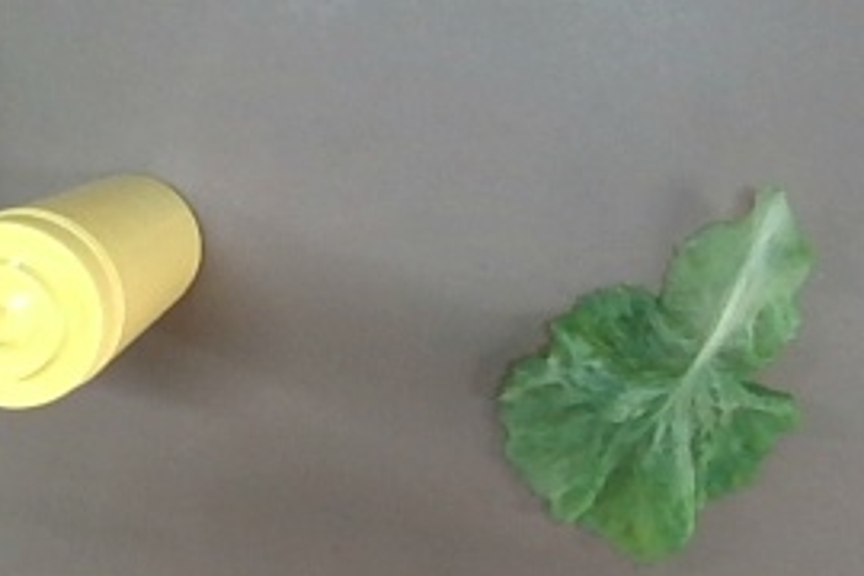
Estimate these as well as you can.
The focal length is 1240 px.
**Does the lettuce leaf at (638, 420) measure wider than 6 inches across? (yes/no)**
no

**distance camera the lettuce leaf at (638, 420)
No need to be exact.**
Estimated at 55 centimetres.

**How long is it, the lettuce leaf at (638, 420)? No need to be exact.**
Probably 16 centimetres.

